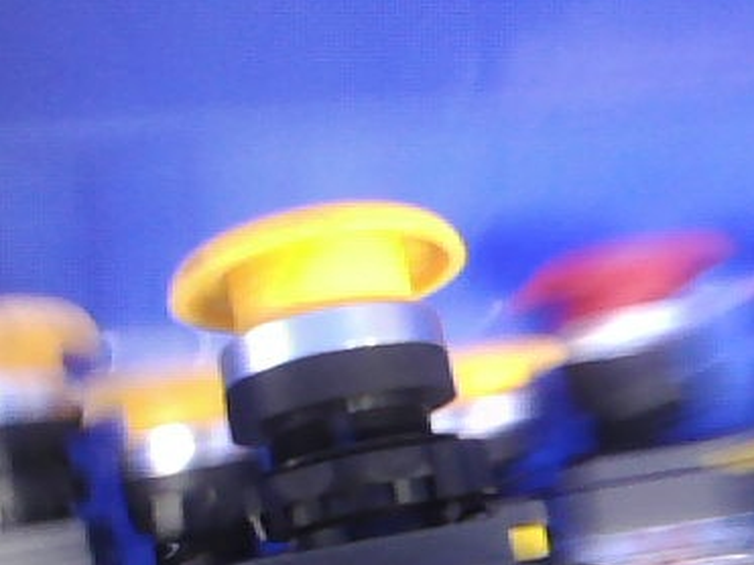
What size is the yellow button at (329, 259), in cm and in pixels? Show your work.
Physical size ≈ 3.5 cm
Endpoints: (170, 290), (459, 234)
Apparent size = √((459 - 170)² + (290 - 234)²) = 294 px
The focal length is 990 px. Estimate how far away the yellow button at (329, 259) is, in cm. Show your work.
Distance = focal length × physical size / apparent size = 990 × 3.5 / 294 = 11.8 cm
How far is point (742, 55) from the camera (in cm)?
22.7
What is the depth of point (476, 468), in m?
0.113
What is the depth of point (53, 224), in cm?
23.9
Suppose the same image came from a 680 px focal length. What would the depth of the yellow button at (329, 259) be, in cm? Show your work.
Distance = focal length × physical size / apparent size = 680 × 3.5 / 294 = 8.1 cm
